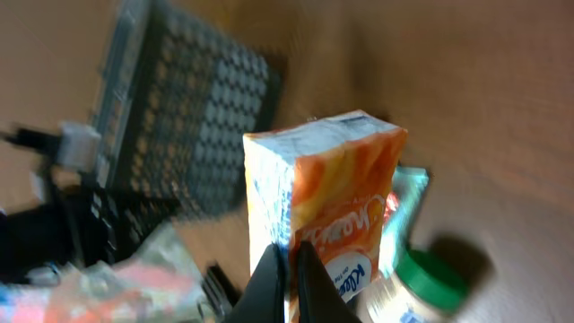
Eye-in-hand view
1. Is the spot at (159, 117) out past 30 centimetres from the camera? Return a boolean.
True
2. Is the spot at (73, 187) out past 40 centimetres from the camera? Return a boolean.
False
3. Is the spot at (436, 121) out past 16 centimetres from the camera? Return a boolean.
True
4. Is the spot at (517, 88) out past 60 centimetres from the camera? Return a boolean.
False
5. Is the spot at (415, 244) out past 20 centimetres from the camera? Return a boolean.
True
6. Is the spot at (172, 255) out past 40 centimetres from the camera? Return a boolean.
True
